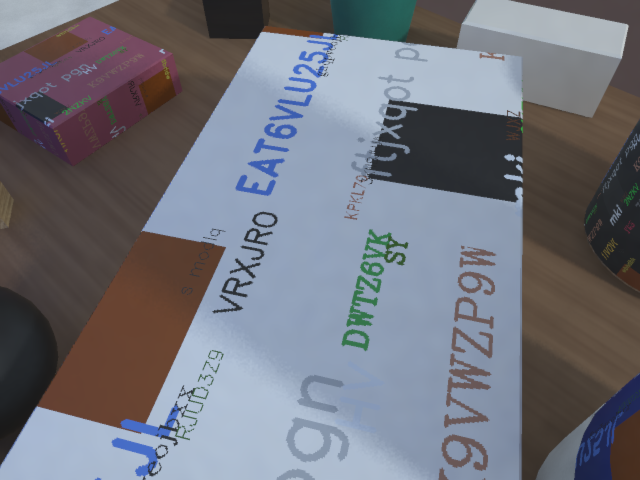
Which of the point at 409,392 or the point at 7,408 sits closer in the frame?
the point at 409,392

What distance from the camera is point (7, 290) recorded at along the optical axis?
177 millimetres

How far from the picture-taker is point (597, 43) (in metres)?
0.271

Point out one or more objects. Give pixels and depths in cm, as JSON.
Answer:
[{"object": "block", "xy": [549, 50], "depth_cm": 27.7}]

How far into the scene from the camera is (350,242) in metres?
0.159

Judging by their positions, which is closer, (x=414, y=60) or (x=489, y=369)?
(x=489, y=369)

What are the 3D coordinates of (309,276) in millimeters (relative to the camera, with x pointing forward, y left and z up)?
(151, 3, -11)

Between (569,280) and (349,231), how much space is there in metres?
0.122

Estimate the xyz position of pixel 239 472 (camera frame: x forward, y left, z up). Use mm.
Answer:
(117, 19, -54)

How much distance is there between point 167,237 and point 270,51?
4.30 inches

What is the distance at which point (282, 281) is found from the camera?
0.150 metres

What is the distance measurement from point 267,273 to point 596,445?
9.9 centimetres

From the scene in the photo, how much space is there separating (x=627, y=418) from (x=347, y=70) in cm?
16.2

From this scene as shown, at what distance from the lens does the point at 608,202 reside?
0.217 m

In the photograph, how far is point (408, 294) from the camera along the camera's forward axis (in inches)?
5.78

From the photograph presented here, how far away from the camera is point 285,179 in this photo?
17.7cm

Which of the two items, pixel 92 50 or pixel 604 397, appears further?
pixel 92 50

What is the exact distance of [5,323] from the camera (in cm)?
16.3
